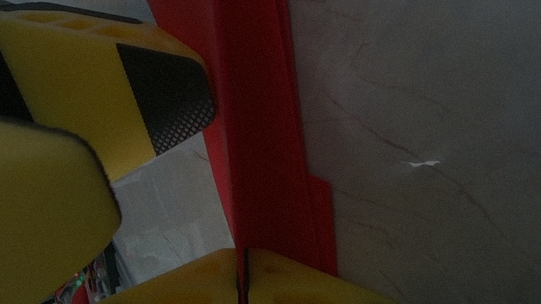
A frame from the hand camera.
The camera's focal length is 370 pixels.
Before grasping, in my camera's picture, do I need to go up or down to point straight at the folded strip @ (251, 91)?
up
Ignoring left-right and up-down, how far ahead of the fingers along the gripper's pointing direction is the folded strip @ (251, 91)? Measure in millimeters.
6
